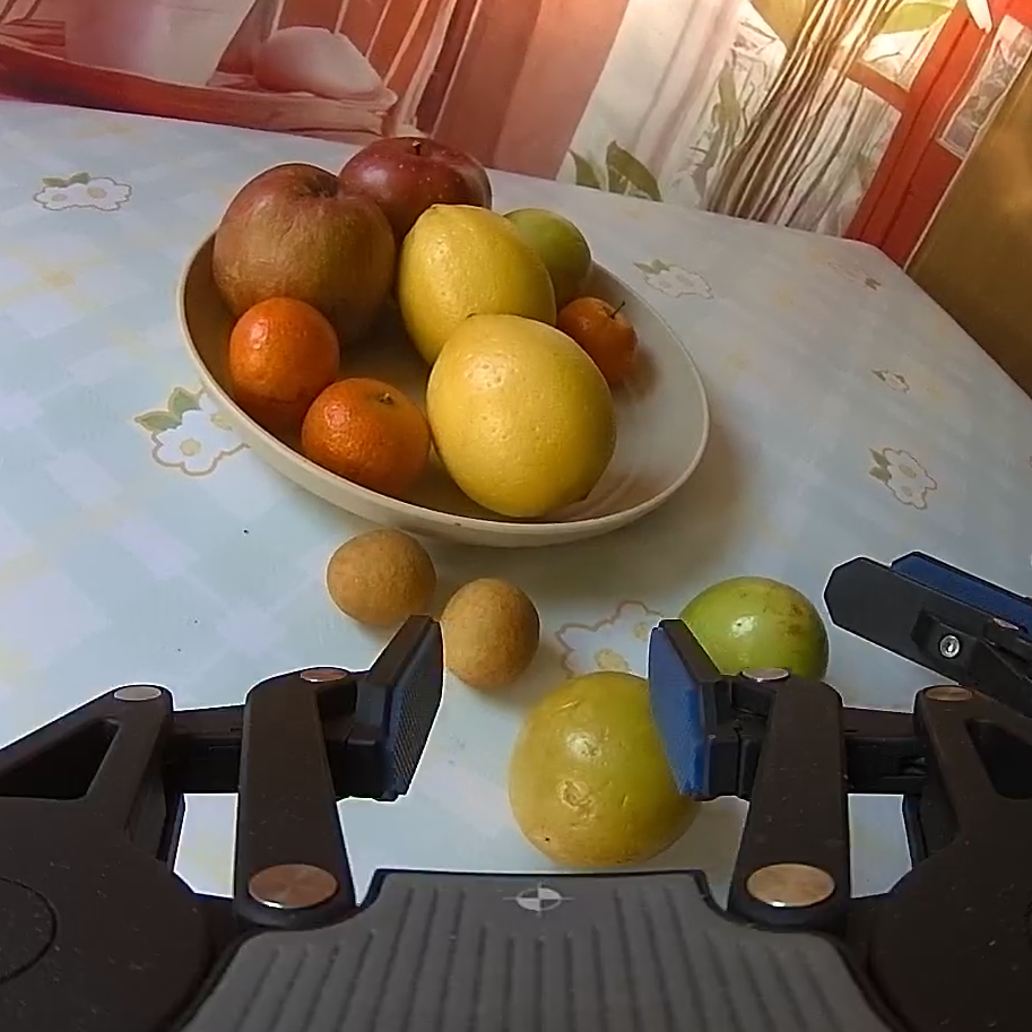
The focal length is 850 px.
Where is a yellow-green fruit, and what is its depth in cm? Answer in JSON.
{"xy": [516, 399], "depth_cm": 23.3}
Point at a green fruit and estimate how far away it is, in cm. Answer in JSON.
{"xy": [748, 618], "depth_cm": 21.1}
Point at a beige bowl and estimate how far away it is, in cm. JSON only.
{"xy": [660, 440], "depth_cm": 30.6}
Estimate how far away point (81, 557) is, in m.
0.202
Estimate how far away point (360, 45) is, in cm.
51.9
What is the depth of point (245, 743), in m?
0.083
